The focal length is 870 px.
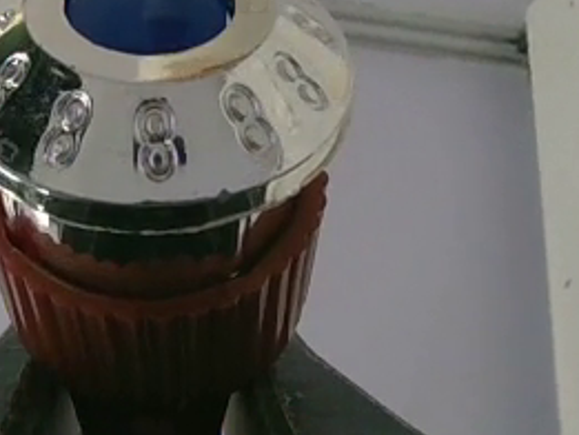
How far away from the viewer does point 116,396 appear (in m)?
0.097

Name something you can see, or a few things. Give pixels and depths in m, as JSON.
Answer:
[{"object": "chrome knob", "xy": [149, 94], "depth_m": 0.081}]

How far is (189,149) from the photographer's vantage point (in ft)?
0.258

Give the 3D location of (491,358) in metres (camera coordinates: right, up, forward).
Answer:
(0.183, -0.129, 0.834)

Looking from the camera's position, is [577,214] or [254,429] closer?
[254,429]

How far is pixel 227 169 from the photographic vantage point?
0.257ft

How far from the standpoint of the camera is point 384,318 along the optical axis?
0.823m

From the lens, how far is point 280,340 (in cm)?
10.1

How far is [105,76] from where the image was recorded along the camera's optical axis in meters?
0.081

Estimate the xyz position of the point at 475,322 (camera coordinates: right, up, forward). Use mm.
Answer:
(171, -97, 843)

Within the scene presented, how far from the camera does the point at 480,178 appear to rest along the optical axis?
2.941ft

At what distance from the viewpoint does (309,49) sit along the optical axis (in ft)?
0.292

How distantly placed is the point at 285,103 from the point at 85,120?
0.019 metres

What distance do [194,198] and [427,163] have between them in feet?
2.712

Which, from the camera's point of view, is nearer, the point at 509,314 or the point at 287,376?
the point at 287,376

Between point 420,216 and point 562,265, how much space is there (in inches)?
5.93

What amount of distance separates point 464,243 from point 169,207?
2.664 ft
